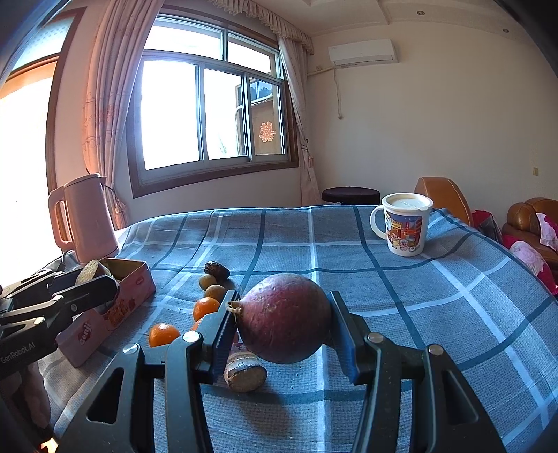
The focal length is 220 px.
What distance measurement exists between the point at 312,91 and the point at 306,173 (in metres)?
1.121

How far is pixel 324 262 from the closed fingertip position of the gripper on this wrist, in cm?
23.2

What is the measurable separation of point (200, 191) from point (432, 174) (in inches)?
88.46

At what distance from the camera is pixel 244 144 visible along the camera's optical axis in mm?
1845

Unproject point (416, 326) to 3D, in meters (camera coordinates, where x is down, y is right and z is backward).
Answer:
(0.095, 0.150, -0.188)

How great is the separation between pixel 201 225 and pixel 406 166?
225.4 centimetres

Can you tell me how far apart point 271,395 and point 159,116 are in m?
1.620

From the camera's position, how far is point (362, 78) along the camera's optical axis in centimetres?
181.6

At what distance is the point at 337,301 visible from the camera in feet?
0.334

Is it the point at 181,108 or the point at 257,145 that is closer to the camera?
the point at 181,108

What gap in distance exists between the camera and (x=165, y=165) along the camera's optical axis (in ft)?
4.164

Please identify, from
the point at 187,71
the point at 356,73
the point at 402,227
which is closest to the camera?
the point at 402,227

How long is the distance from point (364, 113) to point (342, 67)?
68.1 cm

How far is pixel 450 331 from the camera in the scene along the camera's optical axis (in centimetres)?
16.4

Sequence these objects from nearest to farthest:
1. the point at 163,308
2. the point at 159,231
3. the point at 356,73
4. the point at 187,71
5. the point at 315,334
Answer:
the point at 315,334
the point at 163,308
the point at 159,231
the point at 187,71
the point at 356,73

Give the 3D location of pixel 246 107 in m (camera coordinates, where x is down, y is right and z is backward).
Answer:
(-1.232, -0.323, -1.691)

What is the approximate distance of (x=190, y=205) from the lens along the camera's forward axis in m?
1.393

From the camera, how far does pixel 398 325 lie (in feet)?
0.645

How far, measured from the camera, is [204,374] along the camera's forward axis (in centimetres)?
6.2

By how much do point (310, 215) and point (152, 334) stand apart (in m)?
0.375

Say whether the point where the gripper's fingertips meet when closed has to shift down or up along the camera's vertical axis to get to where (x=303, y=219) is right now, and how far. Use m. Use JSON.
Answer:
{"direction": "up", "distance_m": 0.081}

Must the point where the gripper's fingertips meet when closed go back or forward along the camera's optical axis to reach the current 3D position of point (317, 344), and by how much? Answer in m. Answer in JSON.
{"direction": "back", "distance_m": 0.038}

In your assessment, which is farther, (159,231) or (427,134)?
(427,134)

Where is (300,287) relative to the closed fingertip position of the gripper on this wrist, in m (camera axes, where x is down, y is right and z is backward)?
(-0.015, 0.008, 0.032)

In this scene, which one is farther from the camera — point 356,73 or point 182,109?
point 356,73

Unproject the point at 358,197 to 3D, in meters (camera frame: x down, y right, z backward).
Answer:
(-0.396, 0.718, -1.886)

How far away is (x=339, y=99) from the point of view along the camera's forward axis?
2081 millimetres
